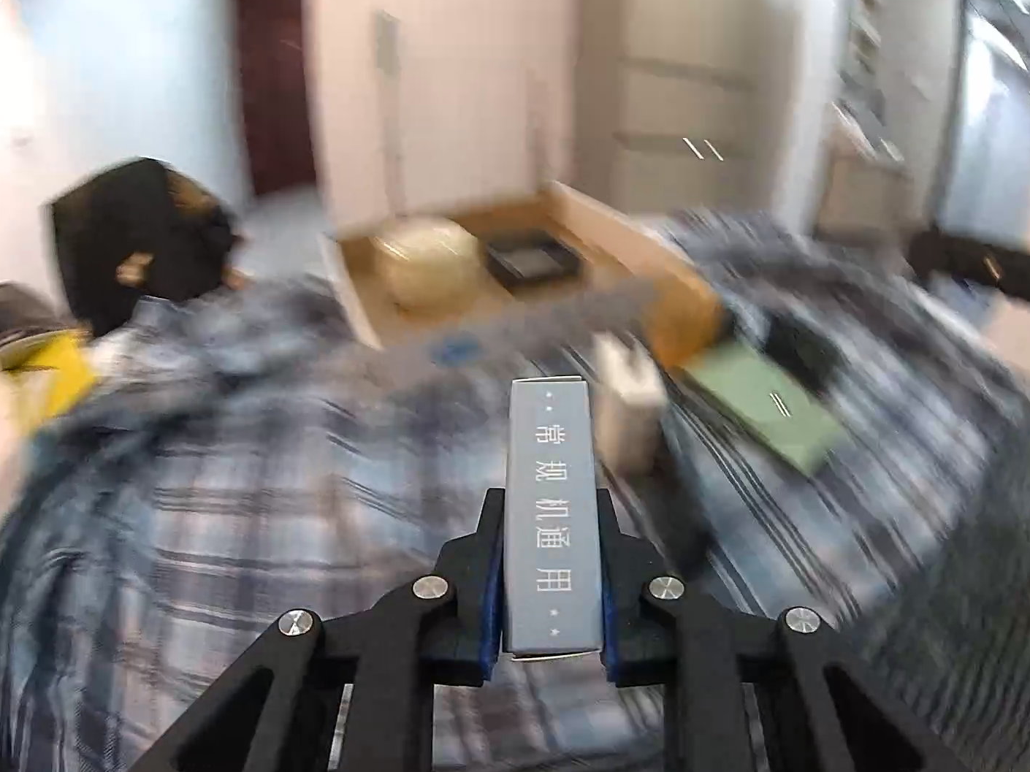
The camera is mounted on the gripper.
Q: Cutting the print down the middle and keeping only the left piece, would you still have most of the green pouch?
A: no
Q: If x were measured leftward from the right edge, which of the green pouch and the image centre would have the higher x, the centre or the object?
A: the centre
